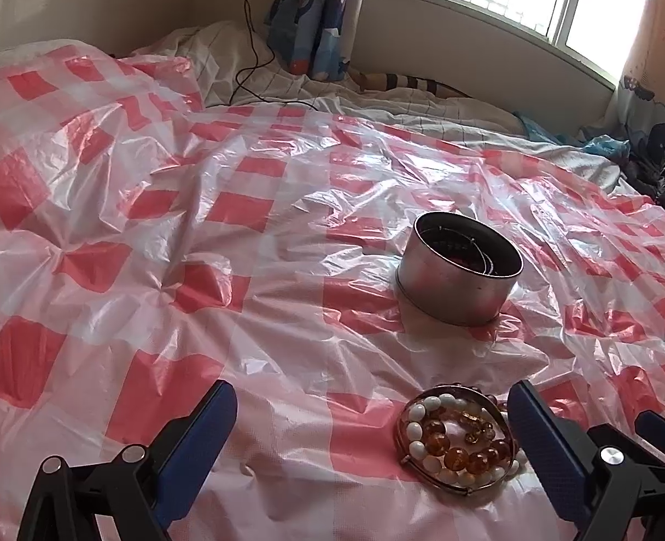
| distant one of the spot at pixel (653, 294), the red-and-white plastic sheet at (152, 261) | The spot at pixel (653, 294) |
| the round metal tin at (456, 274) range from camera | 23 cm |
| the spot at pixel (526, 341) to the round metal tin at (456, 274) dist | 8 cm |
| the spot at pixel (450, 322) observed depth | 24 cm |
